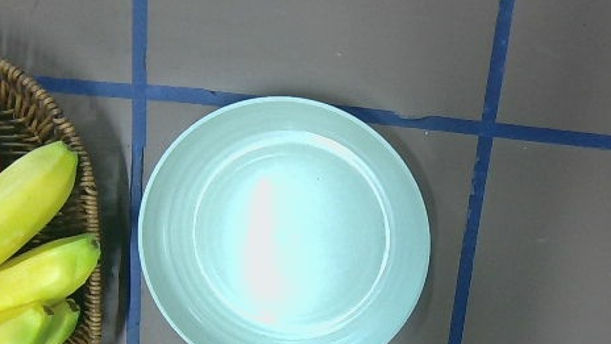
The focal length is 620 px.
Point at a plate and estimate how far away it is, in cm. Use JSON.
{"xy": [286, 241], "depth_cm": 43.5}
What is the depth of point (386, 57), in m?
0.411
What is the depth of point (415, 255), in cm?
42.3
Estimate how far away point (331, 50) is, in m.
0.411
